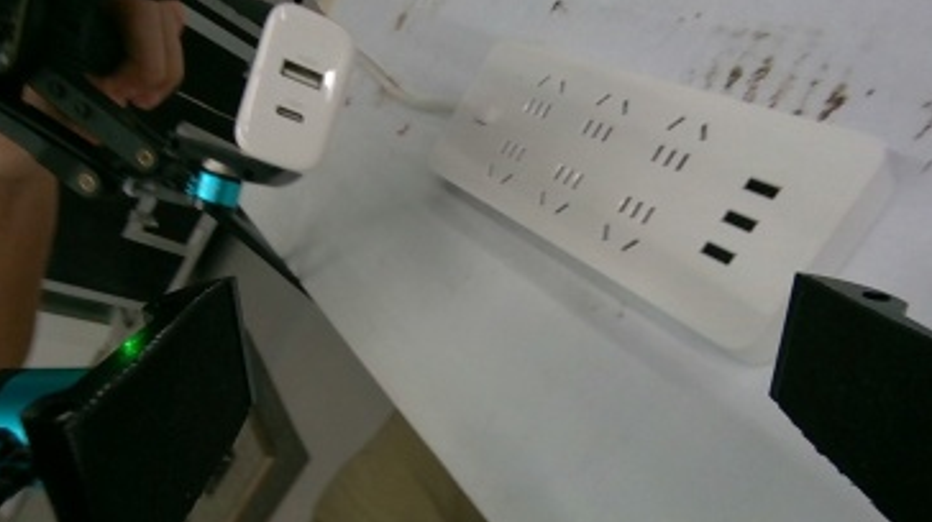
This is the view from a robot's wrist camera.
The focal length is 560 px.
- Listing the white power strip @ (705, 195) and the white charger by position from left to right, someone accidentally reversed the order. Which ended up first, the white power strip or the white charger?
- the white power strip
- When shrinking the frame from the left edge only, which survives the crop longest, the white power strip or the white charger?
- the white power strip
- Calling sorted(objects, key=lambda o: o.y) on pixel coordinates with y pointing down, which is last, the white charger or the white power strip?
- the white power strip
